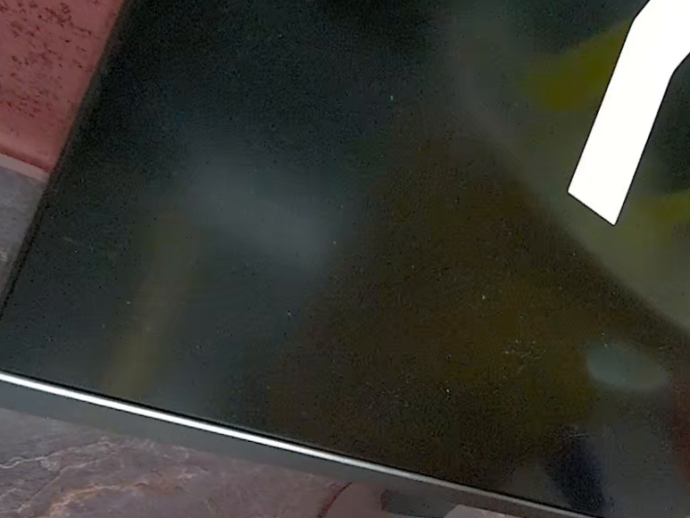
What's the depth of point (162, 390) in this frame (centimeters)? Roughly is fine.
The camera is 21 centimeters from point (162, 390).
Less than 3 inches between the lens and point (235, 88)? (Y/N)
N.
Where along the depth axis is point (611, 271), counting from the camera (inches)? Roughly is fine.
I'd say 8 inches.
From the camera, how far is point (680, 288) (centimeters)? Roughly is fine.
20 centimeters from the camera.
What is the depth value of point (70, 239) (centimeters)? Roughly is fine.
Looks like 17 centimeters.
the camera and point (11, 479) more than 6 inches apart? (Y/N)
Y.
